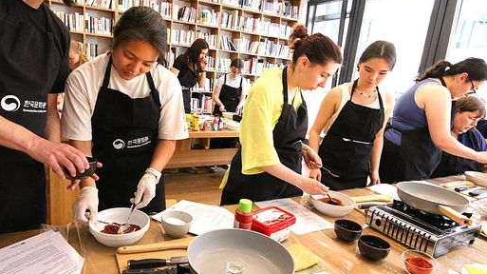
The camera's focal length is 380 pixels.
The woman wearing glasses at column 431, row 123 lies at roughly 2.00 m from the camera.
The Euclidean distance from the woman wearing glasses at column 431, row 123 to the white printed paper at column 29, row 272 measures 1.96 m.
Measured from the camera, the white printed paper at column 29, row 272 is 0.89 m away.
